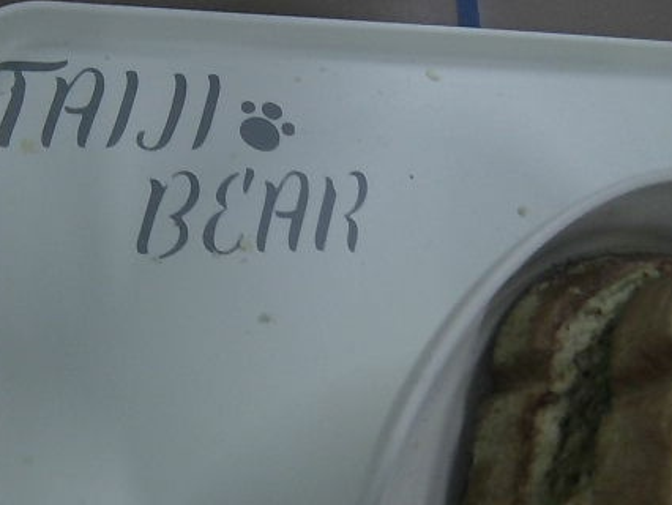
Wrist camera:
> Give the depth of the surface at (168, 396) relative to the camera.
9.1 inches
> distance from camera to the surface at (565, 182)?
11.7 inches
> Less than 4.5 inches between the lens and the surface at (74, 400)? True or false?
false
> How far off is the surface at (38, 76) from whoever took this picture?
9.6 inches
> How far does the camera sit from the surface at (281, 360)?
9.6 inches
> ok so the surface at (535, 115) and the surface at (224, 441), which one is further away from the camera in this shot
the surface at (535, 115)
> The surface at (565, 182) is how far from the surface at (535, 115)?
1.2 inches
